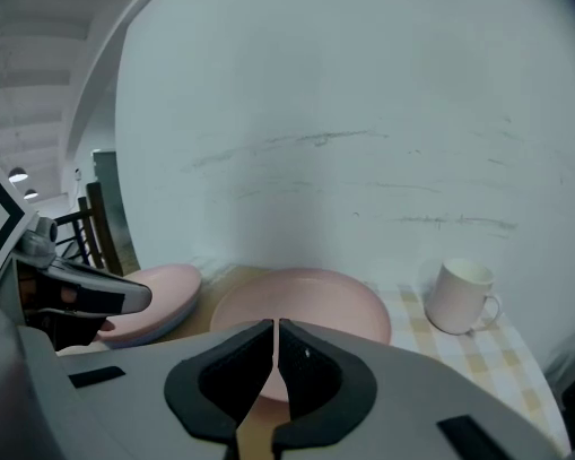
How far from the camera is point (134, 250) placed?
0.72 metres

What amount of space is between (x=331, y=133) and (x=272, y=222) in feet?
0.71

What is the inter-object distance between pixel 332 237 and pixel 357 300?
12.9 cm

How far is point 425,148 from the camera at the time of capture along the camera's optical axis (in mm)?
239

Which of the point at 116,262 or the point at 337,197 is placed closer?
the point at 337,197

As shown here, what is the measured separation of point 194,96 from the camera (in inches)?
14.37

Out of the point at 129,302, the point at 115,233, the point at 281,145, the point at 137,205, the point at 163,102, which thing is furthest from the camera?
the point at 115,233

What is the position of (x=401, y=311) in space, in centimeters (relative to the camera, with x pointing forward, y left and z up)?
(23.8, -19.0, -13.1)

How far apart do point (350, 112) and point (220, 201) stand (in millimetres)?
353

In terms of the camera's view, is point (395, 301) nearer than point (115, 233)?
Yes

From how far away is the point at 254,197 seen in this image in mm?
381

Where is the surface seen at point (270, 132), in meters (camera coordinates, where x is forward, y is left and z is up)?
(0.330, 0.033, 0.203)

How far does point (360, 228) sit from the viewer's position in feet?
1.03

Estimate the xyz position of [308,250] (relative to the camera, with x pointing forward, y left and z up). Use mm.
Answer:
(363, -46, -43)

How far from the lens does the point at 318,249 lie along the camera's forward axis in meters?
0.35

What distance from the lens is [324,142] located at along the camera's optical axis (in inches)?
11.81

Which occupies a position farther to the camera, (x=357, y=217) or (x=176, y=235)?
(x=176, y=235)

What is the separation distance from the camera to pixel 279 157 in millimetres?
338

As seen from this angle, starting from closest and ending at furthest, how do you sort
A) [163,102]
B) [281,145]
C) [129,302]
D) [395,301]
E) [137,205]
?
[129,302] < [395,301] < [281,145] < [163,102] < [137,205]

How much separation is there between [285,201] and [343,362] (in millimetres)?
321

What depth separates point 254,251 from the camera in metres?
0.42

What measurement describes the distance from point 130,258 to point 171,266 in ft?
11.01

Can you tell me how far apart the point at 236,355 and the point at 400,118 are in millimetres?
378
